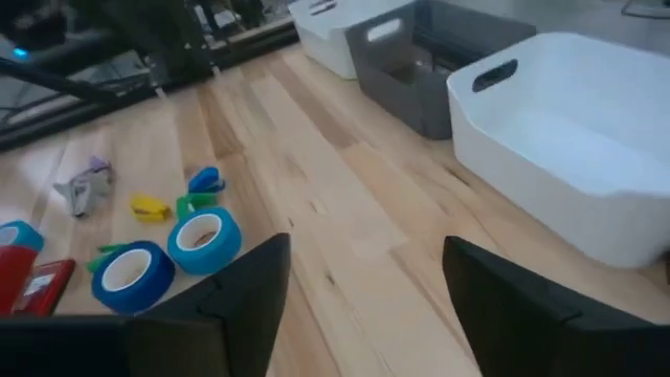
fingertip distance (the white bin at x=561, y=125) (metres): 0.336
the blue tape roll at x=133, y=276 alignment move from the gripper axis (metres): 0.186 left; 0.118 down
end effector approach distance the blue tape roll at x=133, y=276 (metres): 0.152
